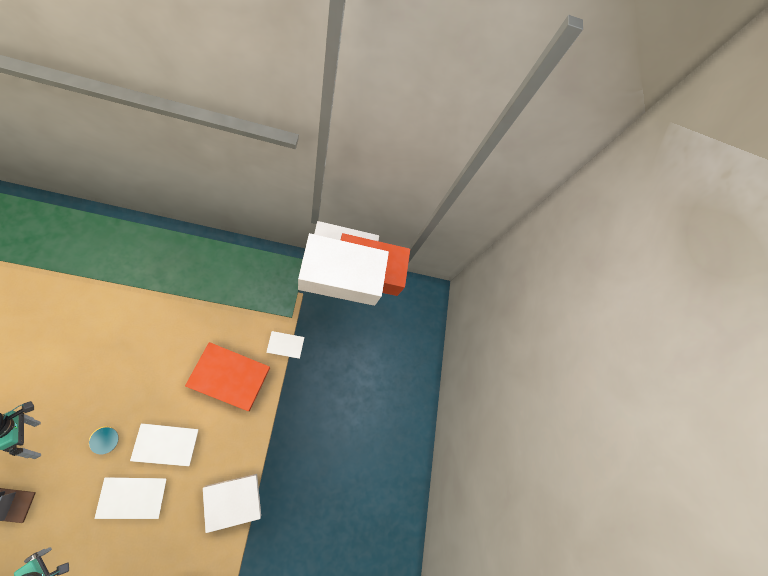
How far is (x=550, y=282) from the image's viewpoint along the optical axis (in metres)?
1.626

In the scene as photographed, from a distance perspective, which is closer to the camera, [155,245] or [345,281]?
[345,281]

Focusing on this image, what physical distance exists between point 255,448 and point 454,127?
1.519 metres

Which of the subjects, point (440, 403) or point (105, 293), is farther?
point (440, 403)

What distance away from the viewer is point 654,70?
1.155 m

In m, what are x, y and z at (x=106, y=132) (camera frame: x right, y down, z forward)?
(-1.288, -0.722, 1.835)

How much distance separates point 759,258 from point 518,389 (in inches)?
39.46

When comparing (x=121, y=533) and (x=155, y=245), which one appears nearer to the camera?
(x=121, y=533)

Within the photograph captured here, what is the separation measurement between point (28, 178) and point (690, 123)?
3.271 metres

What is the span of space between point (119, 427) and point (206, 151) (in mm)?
1251

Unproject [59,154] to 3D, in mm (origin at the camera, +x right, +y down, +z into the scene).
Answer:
(-1705, -701, 2077)

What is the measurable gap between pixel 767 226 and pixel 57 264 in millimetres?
2396

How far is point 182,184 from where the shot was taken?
7.149 ft

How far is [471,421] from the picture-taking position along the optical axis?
207.5 centimetres

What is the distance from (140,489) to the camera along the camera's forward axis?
1523 mm

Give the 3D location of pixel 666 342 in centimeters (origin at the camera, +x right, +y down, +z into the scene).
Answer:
(74.1, 14.3, 103.7)

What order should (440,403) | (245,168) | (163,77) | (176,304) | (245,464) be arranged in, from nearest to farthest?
(163,77)
(245,464)
(176,304)
(245,168)
(440,403)

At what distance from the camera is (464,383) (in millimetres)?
2268

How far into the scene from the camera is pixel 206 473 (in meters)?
1.597

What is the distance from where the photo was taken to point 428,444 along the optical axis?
2537 mm

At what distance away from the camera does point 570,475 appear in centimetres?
128.0

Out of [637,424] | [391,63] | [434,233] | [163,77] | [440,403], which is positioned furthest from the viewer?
[440,403]

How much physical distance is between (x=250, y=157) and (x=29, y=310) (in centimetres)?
112.0
